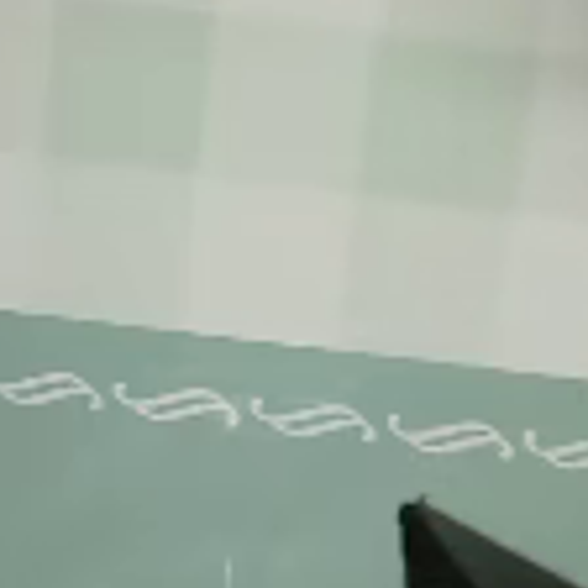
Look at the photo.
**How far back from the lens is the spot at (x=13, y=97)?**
30.1 centimetres

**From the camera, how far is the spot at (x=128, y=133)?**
30.5 centimetres

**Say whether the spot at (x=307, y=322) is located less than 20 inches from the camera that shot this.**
Yes

